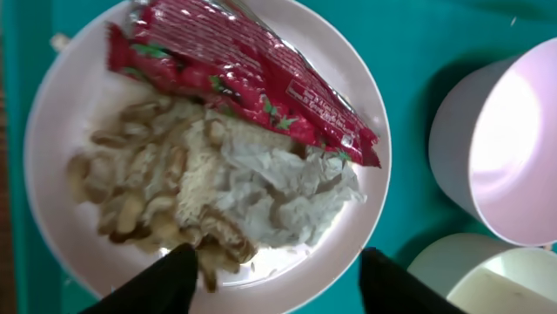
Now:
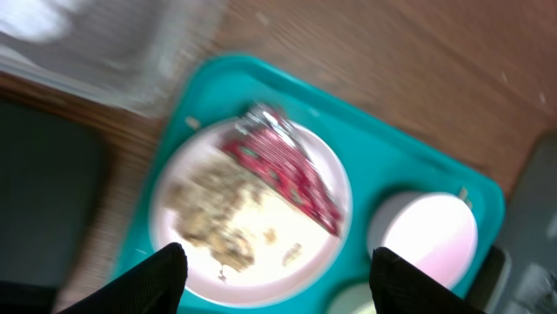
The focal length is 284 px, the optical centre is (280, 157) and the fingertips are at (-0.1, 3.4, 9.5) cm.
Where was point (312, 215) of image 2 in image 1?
[319, 143]
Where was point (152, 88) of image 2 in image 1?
out of view
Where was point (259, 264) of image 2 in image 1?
[262, 249]
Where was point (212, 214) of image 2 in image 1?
[149, 190]
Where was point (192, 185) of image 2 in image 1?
[103, 151]
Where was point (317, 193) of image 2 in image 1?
[316, 97]
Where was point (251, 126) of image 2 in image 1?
[142, 3]
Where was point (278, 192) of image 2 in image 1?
[245, 119]
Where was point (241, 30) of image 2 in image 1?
out of view
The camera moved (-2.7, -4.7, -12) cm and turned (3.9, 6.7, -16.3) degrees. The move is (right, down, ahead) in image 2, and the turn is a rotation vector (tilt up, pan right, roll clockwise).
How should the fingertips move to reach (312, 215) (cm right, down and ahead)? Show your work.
Match in image 1: (319, 143)
Lens distortion: small
Without the rotation = (319, 143) rotated by (-3.9, -6.7, 16.3) degrees = (286, 169)
Shift in y = 169 - 215 = -46 px
Pixels from centre = 169 - 157 = 12 px
Depth = (focal length × move down - pixels from centre × move ahead) / shift = (284 × (-4.7) - 12 × (-12)) / (-46) = (-1334.8 - (-144)) / (-46) = -1190.8 / (-46) = 25.9 cm
Right of the camera = (x - centre x) × depth / focal length = (312 - 280) × 25.9 / 284 = 2.9 cm
Down from the camera = (y - centre y) × depth / focal length = (215 - 157) × 25.9 / 284 = 5.3 cm
Offset = (right, down, depth) - fingertips = (2.9, 5.3, 25.9) - (-0.1, 3.4, 9.5) = (3.0, 1.9, 16.4) cm
Between the fingers? no
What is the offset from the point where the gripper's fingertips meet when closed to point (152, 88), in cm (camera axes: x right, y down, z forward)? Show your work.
Match in image 1: out of view, so can't triangulate
Estimated depth ≈ 23.7 cm
Right of the camera = (x - centre x) × depth / focal length = (152 - 280) × 23.7 / 284 = -10.7 cm
Down from the camera = (y - centre y) × depth / focal length = (88 - 157) × 23.7 / 284 = -5.8 cm
Offset = (right, down, depth) - fingertips = (-10.7, -5.8, 23.7) - (-0.1, 3.4, 9.5) = (-10.6, -9.2, 14.2) cm
Between the fingers? no
